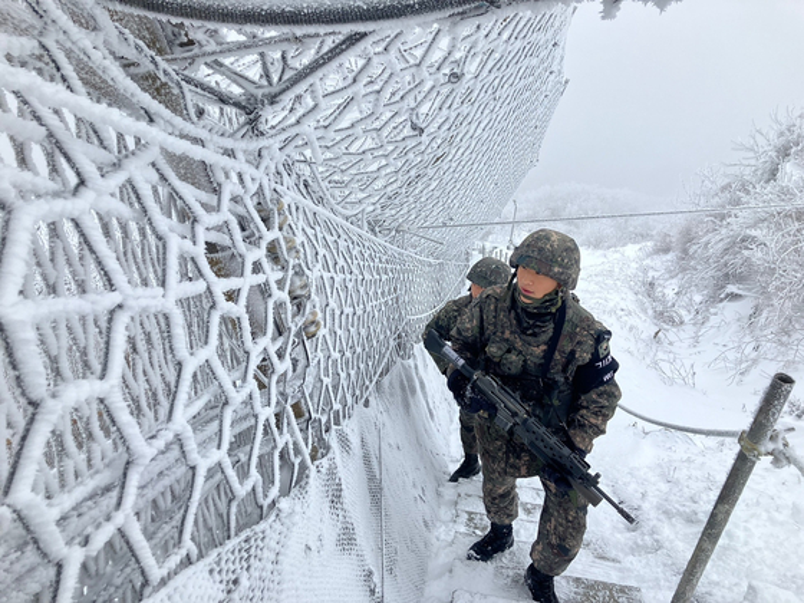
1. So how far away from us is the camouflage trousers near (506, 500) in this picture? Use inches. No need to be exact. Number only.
75
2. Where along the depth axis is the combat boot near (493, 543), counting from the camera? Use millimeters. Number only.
1928
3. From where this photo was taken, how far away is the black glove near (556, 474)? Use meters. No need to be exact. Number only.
1.64
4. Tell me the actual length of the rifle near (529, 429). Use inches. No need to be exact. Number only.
39
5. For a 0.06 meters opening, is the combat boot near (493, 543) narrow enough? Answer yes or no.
No.
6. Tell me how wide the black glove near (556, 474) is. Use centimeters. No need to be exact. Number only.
12
